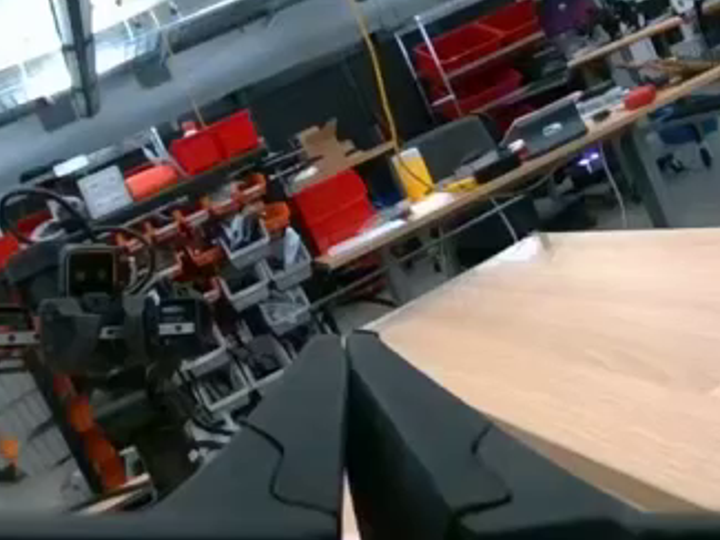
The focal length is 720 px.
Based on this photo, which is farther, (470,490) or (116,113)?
(116,113)

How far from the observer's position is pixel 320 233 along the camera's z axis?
270.9 cm

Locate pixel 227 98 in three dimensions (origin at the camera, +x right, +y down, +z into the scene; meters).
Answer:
(-0.924, -1.184, 4.832)

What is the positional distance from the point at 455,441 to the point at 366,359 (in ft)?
0.083

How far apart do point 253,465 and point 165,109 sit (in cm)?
500.4

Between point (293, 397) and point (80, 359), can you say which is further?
point (80, 359)

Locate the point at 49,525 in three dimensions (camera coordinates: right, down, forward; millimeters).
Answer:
(-15, 13, 34)

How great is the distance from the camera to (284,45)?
4.898 m

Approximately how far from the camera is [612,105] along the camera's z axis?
9.979 feet

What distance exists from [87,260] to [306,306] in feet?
6.386

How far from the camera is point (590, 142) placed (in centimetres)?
278.9

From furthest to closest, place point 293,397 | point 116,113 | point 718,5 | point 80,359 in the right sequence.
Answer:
point 116,113 → point 718,5 → point 80,359 → point 293,397

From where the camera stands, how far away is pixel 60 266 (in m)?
0.621

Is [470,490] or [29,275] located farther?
[29,275]

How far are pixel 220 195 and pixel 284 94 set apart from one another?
93.04 inches

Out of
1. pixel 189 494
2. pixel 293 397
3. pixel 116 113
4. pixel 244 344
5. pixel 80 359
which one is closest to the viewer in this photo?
pixel 189 494

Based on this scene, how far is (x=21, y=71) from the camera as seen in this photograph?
4425mm

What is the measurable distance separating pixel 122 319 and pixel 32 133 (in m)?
4.606

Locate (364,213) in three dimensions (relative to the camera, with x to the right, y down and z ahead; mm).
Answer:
(7, -223, 2835)

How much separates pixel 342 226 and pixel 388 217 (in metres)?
0.181

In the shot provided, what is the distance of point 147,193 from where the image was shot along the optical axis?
2.631 m

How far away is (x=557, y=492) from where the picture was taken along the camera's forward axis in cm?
6.4

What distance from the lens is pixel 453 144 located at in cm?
309.6
